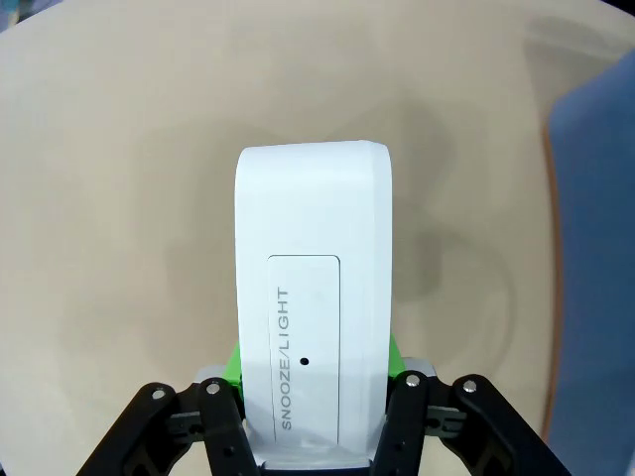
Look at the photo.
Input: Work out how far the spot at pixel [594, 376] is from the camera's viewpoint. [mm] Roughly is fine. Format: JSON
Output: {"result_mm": 144}
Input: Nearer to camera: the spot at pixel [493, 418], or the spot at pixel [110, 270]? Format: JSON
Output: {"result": "spot at pixel [493, 418]"}
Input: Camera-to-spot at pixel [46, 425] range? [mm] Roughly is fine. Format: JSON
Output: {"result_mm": 182}
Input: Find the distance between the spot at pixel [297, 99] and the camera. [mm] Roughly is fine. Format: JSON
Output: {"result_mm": 177}
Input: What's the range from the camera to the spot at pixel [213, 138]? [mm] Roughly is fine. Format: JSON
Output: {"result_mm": 176}
